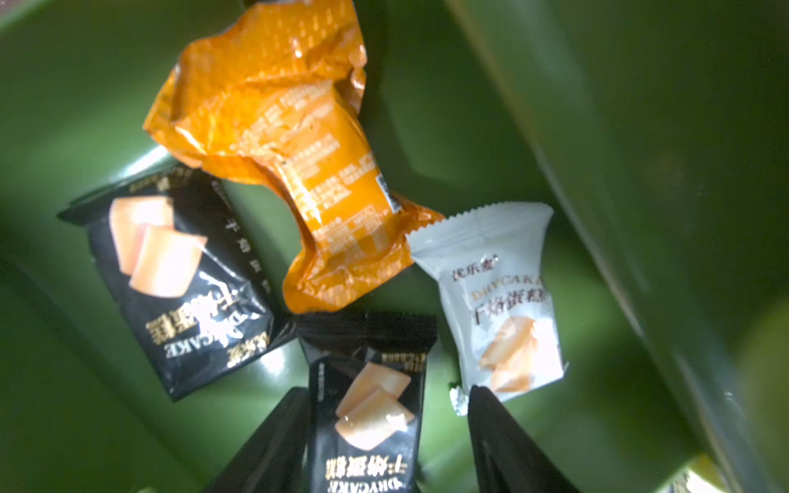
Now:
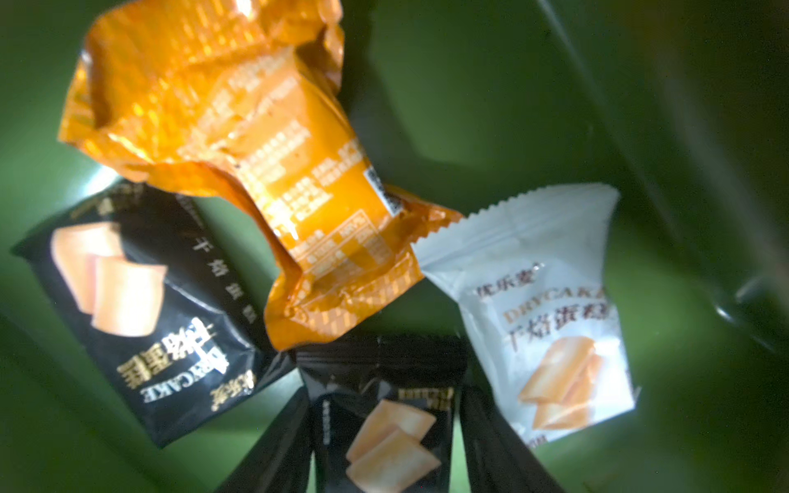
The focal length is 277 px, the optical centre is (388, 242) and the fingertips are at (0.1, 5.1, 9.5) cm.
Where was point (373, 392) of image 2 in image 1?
[361, 356]
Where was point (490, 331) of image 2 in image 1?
[460, 306]
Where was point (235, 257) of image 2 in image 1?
[255, 239]
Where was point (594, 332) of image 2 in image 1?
[534, 313]
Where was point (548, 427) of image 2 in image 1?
[500, 390]
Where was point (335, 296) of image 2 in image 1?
[340, 275]
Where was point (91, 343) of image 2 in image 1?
[125, 301]
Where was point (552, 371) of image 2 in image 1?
[504, 343]
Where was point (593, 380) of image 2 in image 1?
[533, 352]
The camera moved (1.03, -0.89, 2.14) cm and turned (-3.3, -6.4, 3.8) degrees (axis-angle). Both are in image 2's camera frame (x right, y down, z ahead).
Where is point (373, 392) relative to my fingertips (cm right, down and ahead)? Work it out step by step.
Match in image 1: (361, 356)
Lens distortion: small
With the camera's turn undone = (361, 356) rotated by (3.3, 6.4, -3.8) degrees = (399, 338)
Disparity in y = 338 − 392 = -54 px
Pixels from centre = 338 − 242 = 96 px
Depth = (focal length × move down − pixels from centre × move ahead) ÷ disparity = (277 × (-0.89) − 96 × 2.14) ÷ (-54) = (-246.53 − 205.44) ÷ (-54) = -451.97 ÷ (-54) = 8.4 cm
Right of the camera ≈ -0.4 cm
Down from the camera ≈ 4.2 cm
Offset = (right, down, depth) − fingertips = (-0.4, 4.2, 8.4) − (0.1, 5.1, 9.5) = (-0.5, -0.9, -1.1) cm
Would closing now pinch that exact spot? maybe
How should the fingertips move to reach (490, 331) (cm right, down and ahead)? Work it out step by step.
Match in image 1: (460, 306)
Lens distortion: small
With the camera's turn undone = (460, 306) rotated by (3.3, 6.4, -3.8) degrees = (497, 285)
Disparity in y = 285 − 331 = -46 px
Pixels from centre = 285 − 242 = 43 px
Depth = (focal length × move down − pixels from centre × move ahead) ÷ disparity = (277 × (-0.89) − 43 × 2.14) ÷ (-46) = (-246.53 − 92.02) ÷ (-46) = -338.55 ÷ (-46) = 7.4 cm
Right of the camera ≈ 2.7 cm
Down from the camera ≈ 2.2 cm
Offset = (right, down, depth) − fingertips = (2.7, 2.2, 7.4) − (0.1, 5.1, 9.5) = (2.6, -2.9, -2.1) cm
Would closing now pinch that exact spot? no
